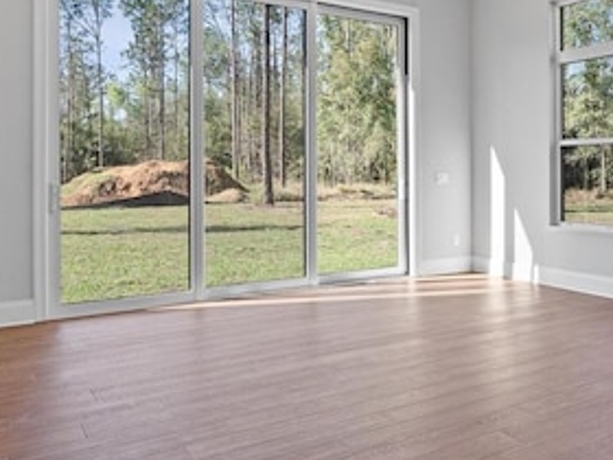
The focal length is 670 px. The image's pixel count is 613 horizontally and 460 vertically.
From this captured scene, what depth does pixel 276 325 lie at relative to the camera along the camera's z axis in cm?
483

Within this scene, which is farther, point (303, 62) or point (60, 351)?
point (303, 62)

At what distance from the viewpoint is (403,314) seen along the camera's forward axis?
4981 millimetres

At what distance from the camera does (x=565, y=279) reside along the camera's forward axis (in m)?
5.78

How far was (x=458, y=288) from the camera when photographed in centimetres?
600

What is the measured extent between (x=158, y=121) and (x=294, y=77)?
4.13 ft

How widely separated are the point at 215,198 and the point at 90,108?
114cm

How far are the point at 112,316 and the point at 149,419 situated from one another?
233cm

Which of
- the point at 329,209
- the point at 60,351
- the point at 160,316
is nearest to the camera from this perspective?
the point at 60,351

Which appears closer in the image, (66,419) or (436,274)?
(66,419)

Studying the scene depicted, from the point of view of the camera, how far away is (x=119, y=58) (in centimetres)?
553

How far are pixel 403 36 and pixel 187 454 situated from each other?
16.4ft

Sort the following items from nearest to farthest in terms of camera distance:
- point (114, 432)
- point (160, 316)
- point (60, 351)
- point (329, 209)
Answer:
point (114, 432)
point (60, 351)
point (160, 316)
point (329, 209)

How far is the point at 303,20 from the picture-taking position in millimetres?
6173

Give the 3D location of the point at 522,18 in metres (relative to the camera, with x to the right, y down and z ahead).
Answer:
(2.09, -2.06, 6.14)

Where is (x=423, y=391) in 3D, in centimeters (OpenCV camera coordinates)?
(58, 78, 326)

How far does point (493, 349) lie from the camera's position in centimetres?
392

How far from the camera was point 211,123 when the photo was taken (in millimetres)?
5801

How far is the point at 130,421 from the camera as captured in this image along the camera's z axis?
3.16 m

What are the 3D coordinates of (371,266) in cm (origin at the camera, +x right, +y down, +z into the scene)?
(67, 35, 668)

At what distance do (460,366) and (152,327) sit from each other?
227 cm

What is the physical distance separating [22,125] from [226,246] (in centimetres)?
172
